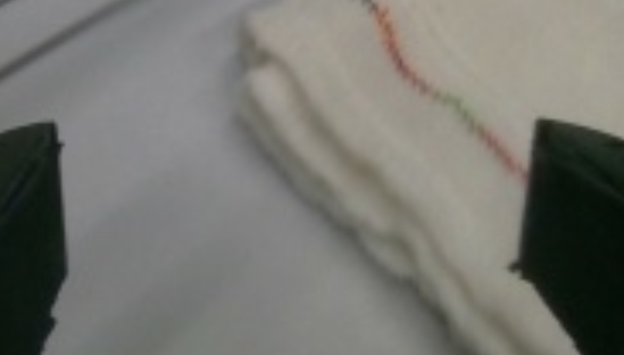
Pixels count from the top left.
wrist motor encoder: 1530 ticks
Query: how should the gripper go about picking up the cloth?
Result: pinch a folded edge gently and lift it slowly so it doesn't slip or come unfolded.
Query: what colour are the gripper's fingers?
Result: they're a very dark, almost black colour.
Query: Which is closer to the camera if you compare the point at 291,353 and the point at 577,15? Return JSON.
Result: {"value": "point at 291,353"}
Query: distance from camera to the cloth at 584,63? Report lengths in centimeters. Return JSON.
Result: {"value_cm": 20.8}
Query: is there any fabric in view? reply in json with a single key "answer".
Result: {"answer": "yes"}
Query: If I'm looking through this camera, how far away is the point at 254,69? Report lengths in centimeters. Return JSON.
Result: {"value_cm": 18.7}
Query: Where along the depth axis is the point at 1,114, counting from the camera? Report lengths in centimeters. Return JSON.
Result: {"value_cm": 16.9}
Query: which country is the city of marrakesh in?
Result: morocco
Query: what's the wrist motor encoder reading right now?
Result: the wrist motor encoder reads 1530 ticks.
